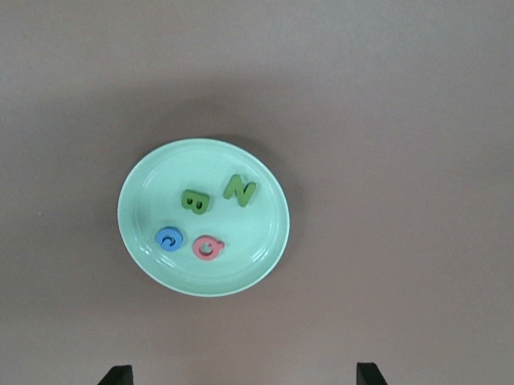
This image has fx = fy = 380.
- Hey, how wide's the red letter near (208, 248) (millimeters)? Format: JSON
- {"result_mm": 32}
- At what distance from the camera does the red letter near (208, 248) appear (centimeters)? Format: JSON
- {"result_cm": 47.3}
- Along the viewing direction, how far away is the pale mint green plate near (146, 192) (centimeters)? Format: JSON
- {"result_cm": 44.1}
